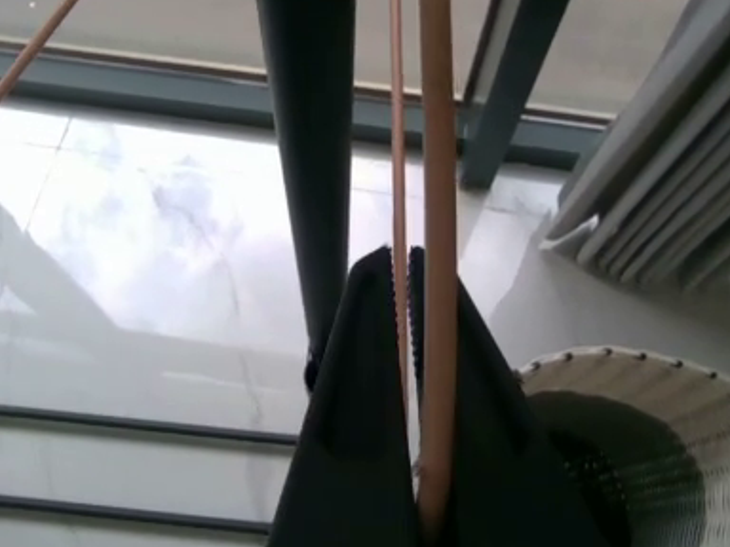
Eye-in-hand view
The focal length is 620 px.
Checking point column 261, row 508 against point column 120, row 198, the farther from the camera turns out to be point column 120, row 198.
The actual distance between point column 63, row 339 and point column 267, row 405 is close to 38.0 centimeters.
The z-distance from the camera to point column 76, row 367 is 104.6 centimeters.
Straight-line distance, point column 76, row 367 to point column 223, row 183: 42.6 centimeters.
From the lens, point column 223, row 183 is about 117.6 centimeters away.
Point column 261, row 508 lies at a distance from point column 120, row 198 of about 62.6 centimeters.
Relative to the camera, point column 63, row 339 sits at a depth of 106.2 centimeters.
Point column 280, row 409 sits 103.5 centimeters from the camera.
